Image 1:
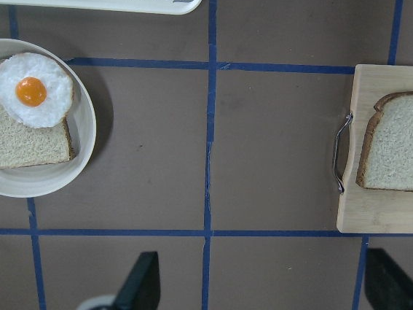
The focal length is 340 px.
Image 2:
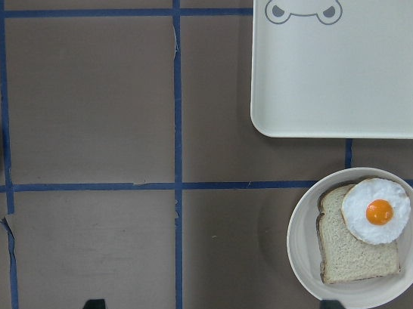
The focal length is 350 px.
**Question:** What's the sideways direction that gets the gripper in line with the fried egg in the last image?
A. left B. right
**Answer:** B.

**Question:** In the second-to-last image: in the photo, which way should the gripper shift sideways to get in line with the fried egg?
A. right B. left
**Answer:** B.

